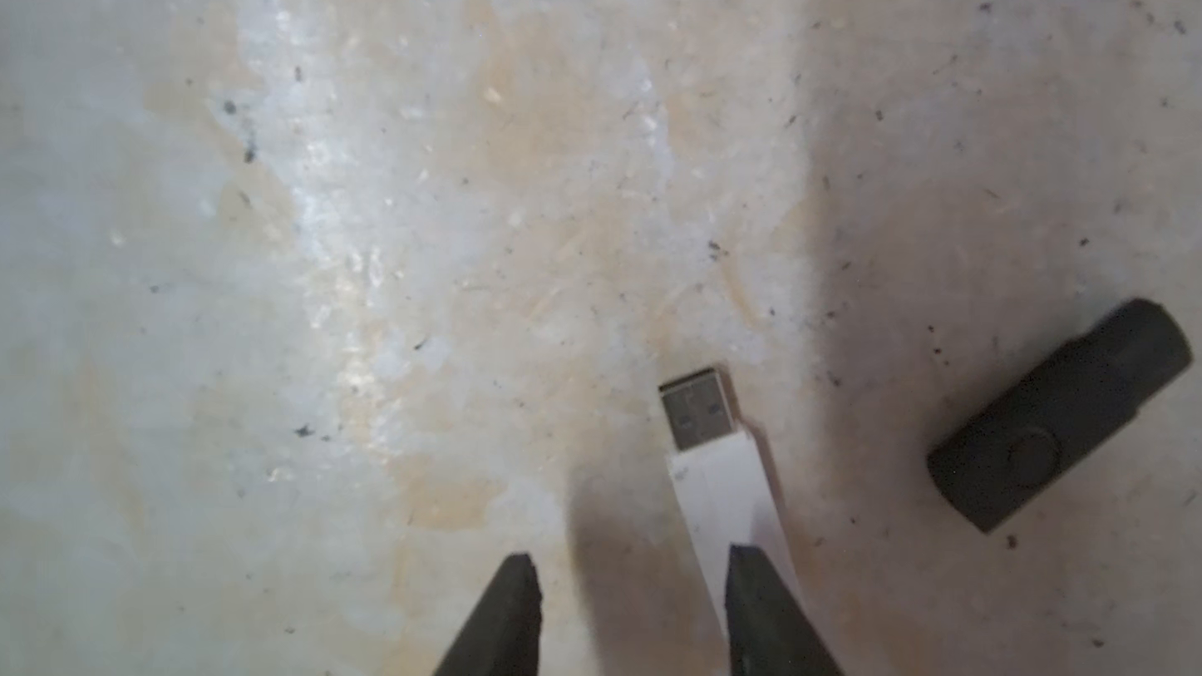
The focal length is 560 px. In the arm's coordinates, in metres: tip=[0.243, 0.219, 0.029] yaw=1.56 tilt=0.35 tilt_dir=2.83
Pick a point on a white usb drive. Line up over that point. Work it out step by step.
White usb drive: at (721, 490)
Going straight down, the gripper lands at: (619, 526)
Offset right in the image ≈ 0.020 m
Offset up in the image ≈ 0.009 m
Image right, in the arm's axes = (cos(yaw), sin(yaw)) = (cos(1.56), sin(1.56)) = (0.011, 1.000)
Image up, in the arm's axes = (-sin(yaw), cos(yaw)) = (-1.000, 0.011)
Move = offset right × image right + offset up × image up = 0.020 × (0.011, 1.000) + 0.009 × (-1.000, 0.011) = (-0.009, 0.020) m
New position = tip + move = (0.243, 0.219) + (-0.009, 0.020) = (0.234, 0.239) m
Distance to move = √((-0.009)² + 0.020²) = 0.022 m
Lined up before the move (within 0.02 m)? 0.022 ≥ 0.02, so no
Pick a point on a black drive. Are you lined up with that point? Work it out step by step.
Black drive: at (1058, 411)
Going straight down, the gripper lands at: (619, 526)
Offset right in the image ≈ 0.085 m
Offset up in the image ≈ 0.025 m
Image right, in the arm's axes = (cos(yaw), sin(yaw)) = (cos(1.56), sin(1.56)) = (0.011, 1.000)
Image up, in the arm's axes = (-sin(yaw), cos(yaw)) = (-1.000, 0.011)
Move = offset right × image right + offset up × image up = 0.085 × (0.011, 1.000) + 0.025 × (-1.000, 0.011) = (-0.024, 0.085) m
New position = tip + move = (0.243, 0.219) + (-0.024, 0.085) = (0.219, 0.304) m
Distance to move = √((-0.024)² + 0.085²) = 0.088 m
Lined up (within 0.02 m)? 0.088 ≥ 0.02, so no
